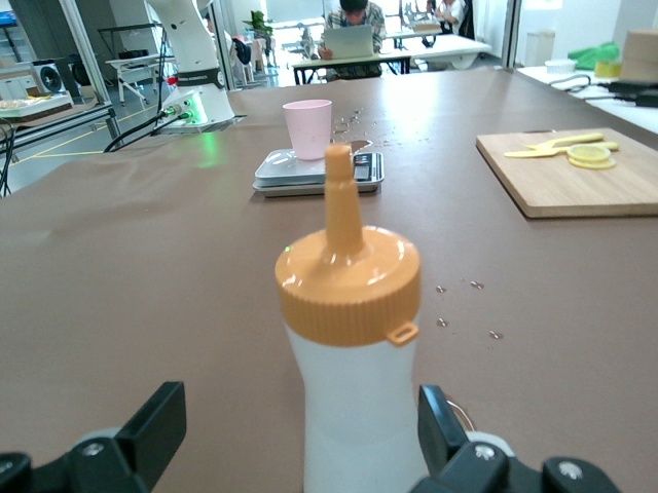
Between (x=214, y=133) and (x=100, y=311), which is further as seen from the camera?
(x=214, y=133)

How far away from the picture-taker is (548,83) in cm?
123.5

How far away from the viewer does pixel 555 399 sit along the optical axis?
266 mm

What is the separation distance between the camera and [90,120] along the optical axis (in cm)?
178.5

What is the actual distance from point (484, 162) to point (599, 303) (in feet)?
1.247

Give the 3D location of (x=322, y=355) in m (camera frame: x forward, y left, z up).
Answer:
(0.136, 0.003, -0.037)

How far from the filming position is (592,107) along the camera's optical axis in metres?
0.934

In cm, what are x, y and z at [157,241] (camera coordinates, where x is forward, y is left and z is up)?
(52.4, 23.0, 0.8)

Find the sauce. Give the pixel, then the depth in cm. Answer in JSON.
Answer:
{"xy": [349, 298], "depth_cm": 12.3}

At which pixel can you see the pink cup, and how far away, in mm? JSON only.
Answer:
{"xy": [306, 127], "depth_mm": 607}

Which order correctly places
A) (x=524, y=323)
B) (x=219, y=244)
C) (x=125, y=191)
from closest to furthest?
(x=524, y=323)
(x=219, y=244)
(x=125, y=191)

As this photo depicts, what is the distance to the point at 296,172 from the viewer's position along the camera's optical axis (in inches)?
23.77

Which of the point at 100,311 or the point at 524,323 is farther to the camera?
the point at 100,311

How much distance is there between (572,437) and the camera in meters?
0.242

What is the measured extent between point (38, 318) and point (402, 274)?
0.425 meters

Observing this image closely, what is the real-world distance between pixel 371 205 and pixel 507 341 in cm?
29.3

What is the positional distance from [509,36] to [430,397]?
1.790m

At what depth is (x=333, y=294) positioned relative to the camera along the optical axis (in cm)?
12.5

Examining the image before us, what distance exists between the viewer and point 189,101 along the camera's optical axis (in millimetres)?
1077
